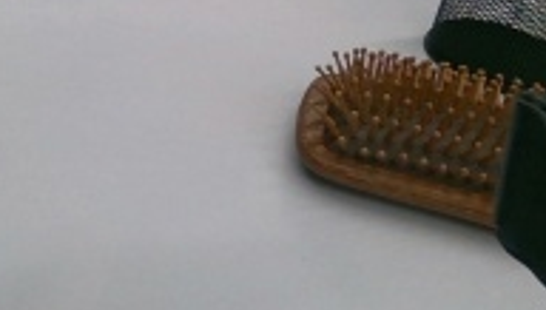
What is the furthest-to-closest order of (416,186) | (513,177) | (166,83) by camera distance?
(166,83)
(416,186)
(513,177)

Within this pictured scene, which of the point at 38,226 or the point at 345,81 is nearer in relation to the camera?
the point at 38,226

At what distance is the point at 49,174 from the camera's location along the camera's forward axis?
247mm

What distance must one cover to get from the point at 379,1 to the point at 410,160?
0.210m

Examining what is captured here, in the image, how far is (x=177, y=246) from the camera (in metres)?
0.233

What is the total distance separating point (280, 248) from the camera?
0.800 ft

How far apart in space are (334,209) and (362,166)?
2.1 centimetres

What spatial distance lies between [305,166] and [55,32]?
165 mm

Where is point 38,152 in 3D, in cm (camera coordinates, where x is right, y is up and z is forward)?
(-10.1, 0.0, 25.5)

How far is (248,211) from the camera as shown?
256 millimetres

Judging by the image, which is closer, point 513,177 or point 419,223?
point 513,177

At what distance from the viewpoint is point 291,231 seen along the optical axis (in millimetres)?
251

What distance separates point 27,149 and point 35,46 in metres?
0.089

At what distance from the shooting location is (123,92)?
0.994 ft

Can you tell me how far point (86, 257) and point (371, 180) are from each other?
4.65 inches

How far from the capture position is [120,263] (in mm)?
221

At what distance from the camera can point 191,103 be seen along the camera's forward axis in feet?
1.007

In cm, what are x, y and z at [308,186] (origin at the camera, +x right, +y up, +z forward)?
(1.4, -1.3, 27.6)

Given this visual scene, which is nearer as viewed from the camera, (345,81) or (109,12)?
(345,81)

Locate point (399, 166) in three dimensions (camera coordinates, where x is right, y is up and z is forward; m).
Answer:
(0.050, -0.004, 0.268)

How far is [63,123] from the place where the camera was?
0.902ft

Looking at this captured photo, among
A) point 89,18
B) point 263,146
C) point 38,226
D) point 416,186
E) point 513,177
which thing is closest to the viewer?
point 513,177

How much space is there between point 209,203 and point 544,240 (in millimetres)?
171
